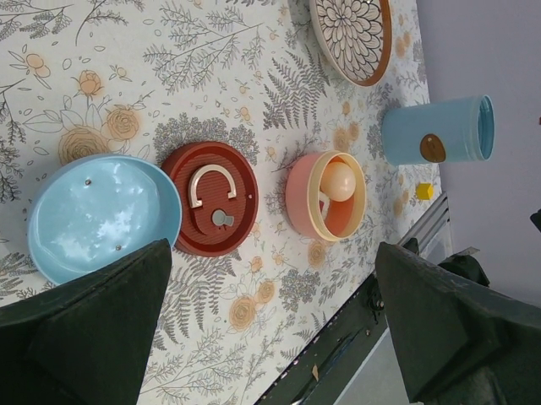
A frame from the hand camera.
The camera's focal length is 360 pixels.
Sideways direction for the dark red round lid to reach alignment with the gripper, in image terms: right.
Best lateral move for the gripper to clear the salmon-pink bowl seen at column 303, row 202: left.
